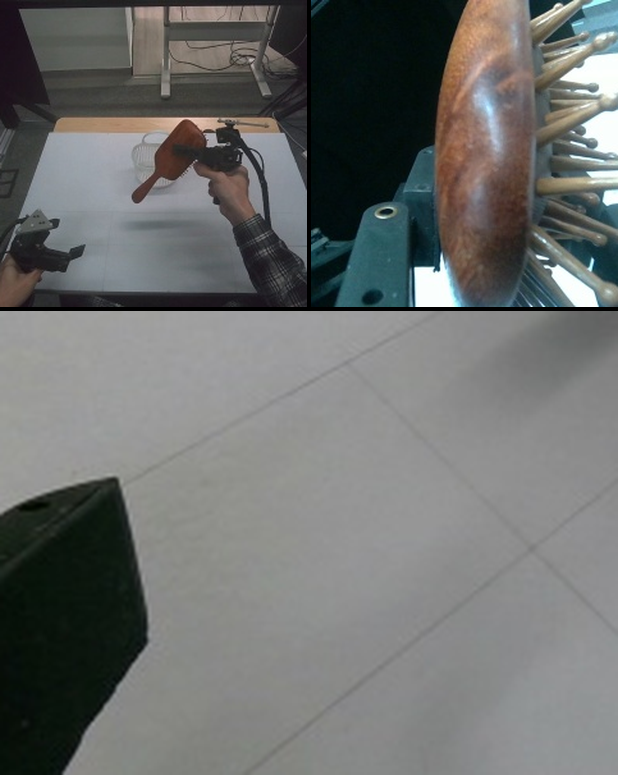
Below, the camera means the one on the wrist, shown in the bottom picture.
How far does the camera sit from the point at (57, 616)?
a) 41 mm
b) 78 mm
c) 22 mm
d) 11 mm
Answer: b
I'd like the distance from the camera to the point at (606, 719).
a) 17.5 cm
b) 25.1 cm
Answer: a
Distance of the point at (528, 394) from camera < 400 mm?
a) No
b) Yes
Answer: b
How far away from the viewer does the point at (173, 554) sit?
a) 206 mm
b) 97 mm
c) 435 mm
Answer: a
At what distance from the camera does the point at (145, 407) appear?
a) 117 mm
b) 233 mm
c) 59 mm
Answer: b
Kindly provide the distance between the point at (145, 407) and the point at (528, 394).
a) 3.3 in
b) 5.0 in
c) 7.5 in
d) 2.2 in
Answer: b
